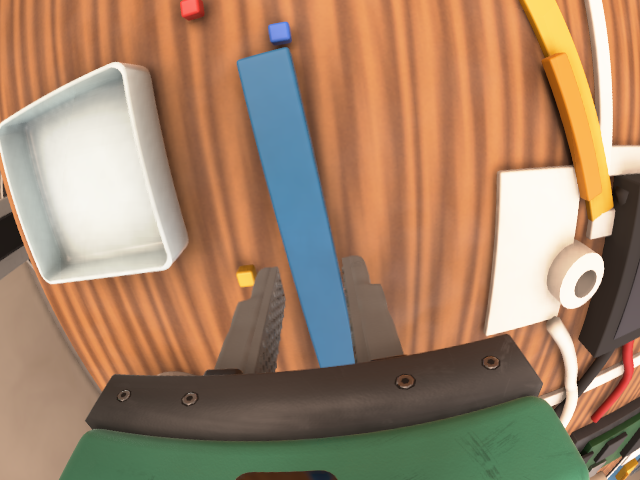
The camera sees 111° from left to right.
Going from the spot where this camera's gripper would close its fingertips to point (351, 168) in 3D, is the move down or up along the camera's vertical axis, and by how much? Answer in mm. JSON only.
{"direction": "up", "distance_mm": 64}

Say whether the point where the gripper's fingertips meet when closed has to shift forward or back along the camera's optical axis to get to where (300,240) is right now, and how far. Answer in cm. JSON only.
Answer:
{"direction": "forward", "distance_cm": 3.6}

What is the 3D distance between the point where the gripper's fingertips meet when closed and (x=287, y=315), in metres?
0.092

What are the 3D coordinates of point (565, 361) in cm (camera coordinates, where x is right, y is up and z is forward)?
(25.3, -12.5, 25.9)

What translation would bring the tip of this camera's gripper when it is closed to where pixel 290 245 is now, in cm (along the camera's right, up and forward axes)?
(-1.4, 1.6, 3.7)

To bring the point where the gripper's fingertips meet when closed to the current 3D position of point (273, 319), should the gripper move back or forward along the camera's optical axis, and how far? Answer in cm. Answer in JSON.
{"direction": "back", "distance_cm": 3.2}

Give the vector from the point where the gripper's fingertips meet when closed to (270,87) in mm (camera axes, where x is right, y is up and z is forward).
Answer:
(-23, 102, 1)

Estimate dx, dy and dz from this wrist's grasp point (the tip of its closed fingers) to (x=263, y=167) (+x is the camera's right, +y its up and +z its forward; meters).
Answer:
(-0.028, 0.060, 0.018)

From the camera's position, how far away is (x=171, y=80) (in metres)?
0.178

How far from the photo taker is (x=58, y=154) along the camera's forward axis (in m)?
0.188

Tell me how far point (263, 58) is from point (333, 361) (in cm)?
21.0

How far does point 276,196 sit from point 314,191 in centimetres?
2.2

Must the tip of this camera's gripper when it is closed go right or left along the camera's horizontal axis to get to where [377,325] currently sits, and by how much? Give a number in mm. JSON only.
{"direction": "right", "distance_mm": 22}

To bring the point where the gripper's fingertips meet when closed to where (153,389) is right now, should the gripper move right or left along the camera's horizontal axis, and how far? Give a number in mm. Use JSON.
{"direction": "left", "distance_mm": 40}

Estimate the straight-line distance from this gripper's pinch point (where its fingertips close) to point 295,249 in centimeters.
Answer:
4.2

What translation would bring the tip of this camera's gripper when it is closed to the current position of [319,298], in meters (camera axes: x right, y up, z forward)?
(0.003, -0.019, 0.052)

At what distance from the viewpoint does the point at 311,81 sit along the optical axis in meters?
0.181

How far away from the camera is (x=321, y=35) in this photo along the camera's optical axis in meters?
0.170

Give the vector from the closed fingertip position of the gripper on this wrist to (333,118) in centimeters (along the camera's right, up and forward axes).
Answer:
(1.2, 9.3, 2.7)
